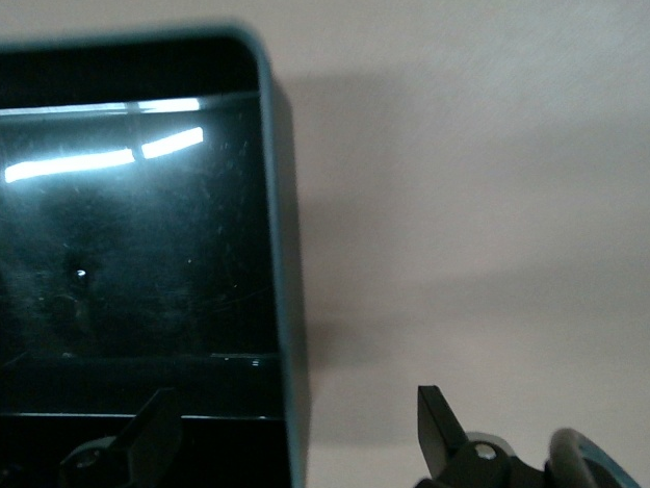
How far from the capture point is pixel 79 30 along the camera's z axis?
9.29 inches

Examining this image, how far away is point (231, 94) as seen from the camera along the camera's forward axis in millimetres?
226

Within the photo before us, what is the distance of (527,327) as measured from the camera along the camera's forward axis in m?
0.26

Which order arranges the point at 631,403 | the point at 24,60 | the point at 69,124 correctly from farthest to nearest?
the point at 631,403 > the point at 69,124 > the point at 24,60

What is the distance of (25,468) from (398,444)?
0.784 feet

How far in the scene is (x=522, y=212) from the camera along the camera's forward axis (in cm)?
24.1

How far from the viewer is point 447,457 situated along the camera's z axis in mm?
110

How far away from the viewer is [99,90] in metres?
0.20

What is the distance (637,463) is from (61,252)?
1.362 feet

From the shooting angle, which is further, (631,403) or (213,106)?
(631,403)

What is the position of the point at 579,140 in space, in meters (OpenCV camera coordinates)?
(0.146, -0.059, 0.228)

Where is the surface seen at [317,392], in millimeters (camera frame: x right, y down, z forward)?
(-5, 105, 281)

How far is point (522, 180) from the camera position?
236 mm

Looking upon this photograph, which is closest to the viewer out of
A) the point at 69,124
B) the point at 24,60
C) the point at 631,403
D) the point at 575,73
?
the point at 24,60

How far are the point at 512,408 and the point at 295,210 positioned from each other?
0.654 ft

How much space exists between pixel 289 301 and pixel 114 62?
0.395ft

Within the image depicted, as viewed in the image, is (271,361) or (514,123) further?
(271,361)

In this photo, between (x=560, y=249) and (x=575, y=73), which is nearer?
(x=575, y=73)

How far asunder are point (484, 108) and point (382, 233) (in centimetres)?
9.2

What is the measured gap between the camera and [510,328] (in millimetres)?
259

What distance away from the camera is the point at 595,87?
8.70 inches

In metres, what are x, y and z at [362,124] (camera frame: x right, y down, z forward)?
(0.022, -0.070, 0.236)

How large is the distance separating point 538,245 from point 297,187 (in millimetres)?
151
